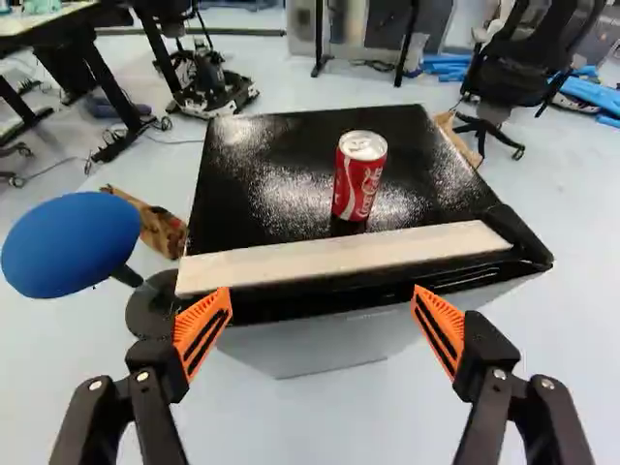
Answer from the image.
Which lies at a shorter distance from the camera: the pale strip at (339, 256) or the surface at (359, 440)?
the pale strip at (339, 256)
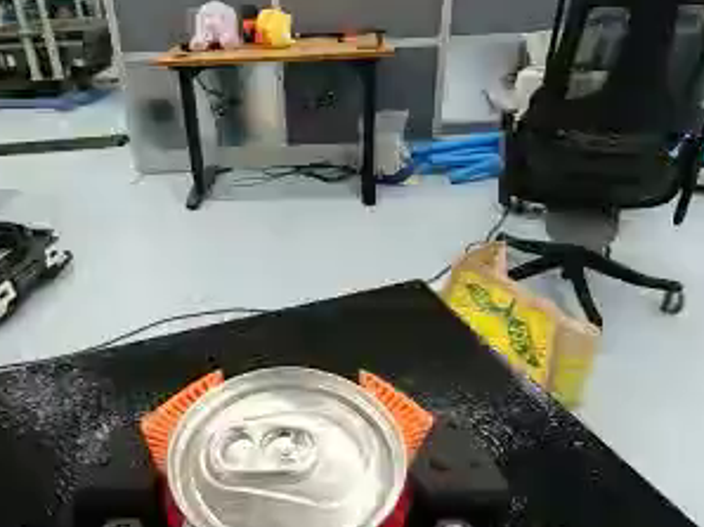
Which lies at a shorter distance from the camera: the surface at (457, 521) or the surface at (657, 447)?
the surface at (457, 521)
